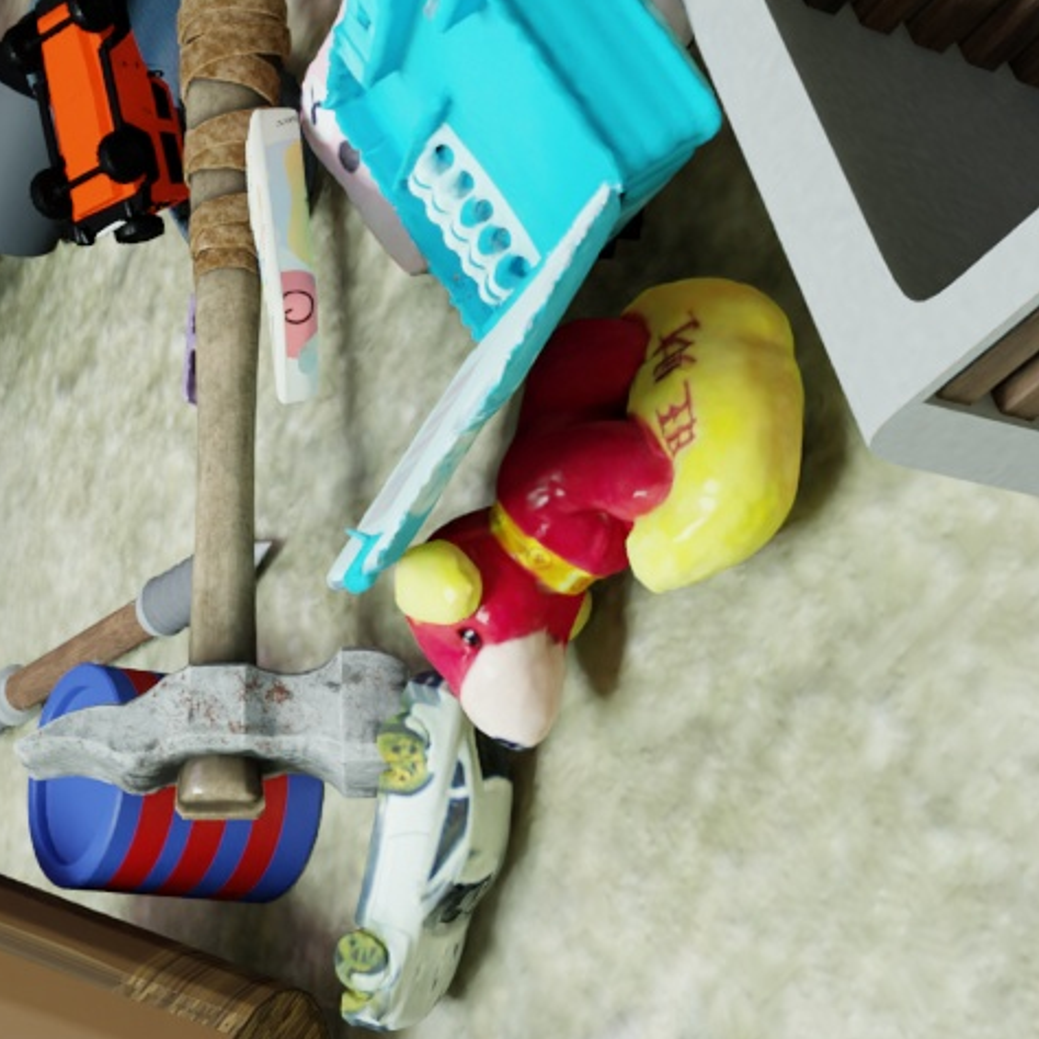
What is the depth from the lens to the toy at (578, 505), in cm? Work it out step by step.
Edges: (420, 647), (790, 323)
Real span across the view ~ 13.1 cm
Span in pixels = sqrt((790 - 420)**2 + (647 - 323)**2) = 492 px
Focal length ~ 2010 px
Distance from the camera = focal length * real span / span in pixels = 2010 * 13.1 / 492 = 53.5 cm
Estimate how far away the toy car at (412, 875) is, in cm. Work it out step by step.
Edges: (447, 690), (381, 1031)
Real span across the view ~ 10.0 cm
Span in pixels = sqrt((447 - 381)**2 + (1031 - 690)**2) = 347 px
Distance from the camera = focal length * real span / span in pixels = 2010 * 10.0 / 347 = 57.9 cm
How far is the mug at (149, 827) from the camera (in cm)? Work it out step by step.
Edges: (27, 785), (323, 785)
Real span across the view ~ 10.4 cm
Span in pixels = 323 - 27 = 296 px
Distance from the camera = focal length * real span / span in pixels = 2010 * 10.4 / 296 = 70.6 cm
